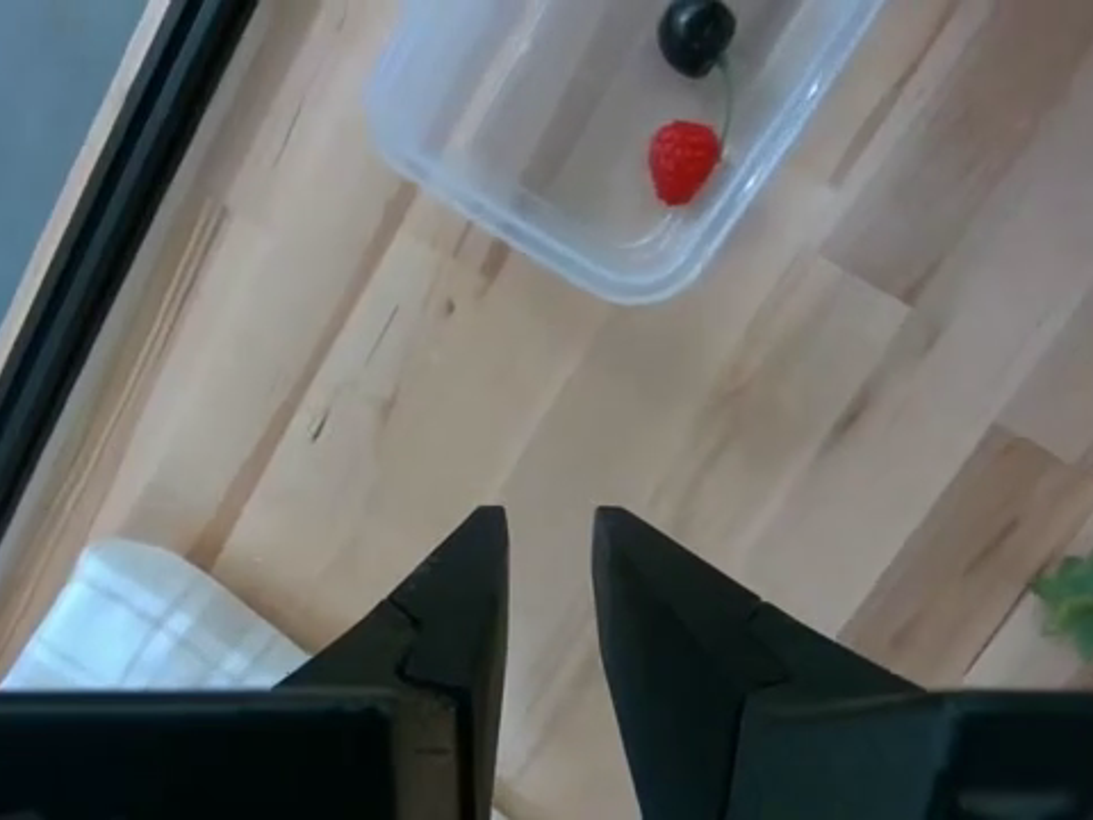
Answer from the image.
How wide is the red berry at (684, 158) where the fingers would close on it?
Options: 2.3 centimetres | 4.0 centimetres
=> 2.3 centimetres
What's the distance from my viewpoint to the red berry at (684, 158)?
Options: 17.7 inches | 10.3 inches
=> 10.3 inches
